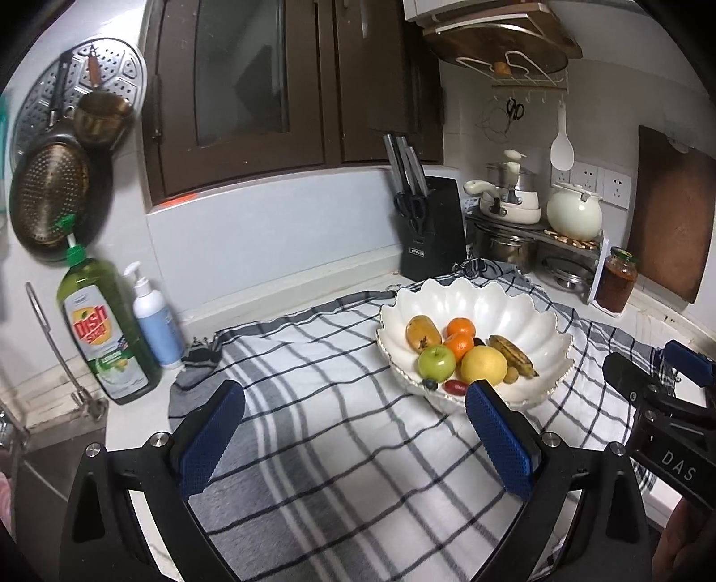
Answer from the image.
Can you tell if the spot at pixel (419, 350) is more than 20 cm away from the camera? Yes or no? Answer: Yes.
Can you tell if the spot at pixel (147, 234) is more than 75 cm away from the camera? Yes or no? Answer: No.
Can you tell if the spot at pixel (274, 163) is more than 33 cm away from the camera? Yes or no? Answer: Yes.
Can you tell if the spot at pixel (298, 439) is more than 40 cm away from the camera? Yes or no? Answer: No.
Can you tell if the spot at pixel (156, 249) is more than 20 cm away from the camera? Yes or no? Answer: Yes.
